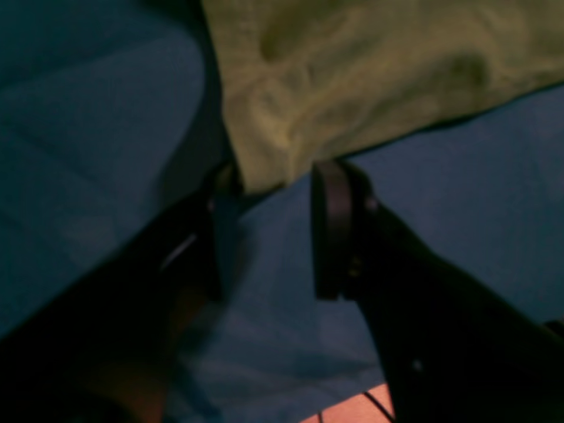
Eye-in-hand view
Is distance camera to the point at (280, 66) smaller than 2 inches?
no
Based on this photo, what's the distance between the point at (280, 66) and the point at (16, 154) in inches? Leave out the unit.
4.8
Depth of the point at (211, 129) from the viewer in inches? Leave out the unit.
5.5
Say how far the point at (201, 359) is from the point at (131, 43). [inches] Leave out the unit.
5.9
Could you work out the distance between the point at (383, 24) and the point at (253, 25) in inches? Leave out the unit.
2.0
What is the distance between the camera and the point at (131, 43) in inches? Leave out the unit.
5.2
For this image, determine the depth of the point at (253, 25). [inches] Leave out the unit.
5.1
